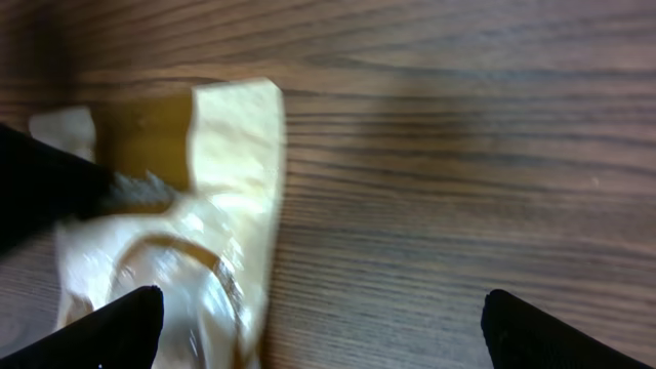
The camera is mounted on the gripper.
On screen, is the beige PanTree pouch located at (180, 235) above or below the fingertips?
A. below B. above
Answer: B
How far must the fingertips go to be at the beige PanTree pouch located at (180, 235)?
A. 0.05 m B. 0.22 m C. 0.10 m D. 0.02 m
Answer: C
